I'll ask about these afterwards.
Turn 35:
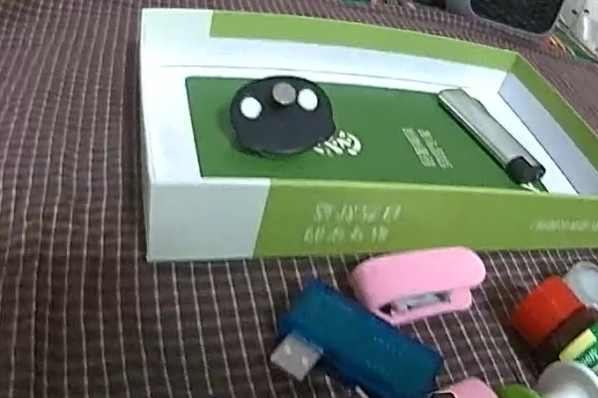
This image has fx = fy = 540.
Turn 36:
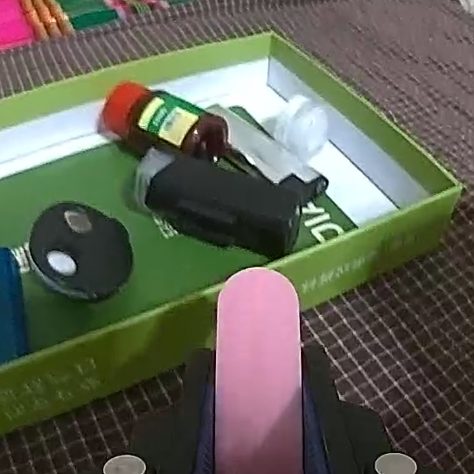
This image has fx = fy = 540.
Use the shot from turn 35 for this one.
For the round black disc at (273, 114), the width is 1.8 in.
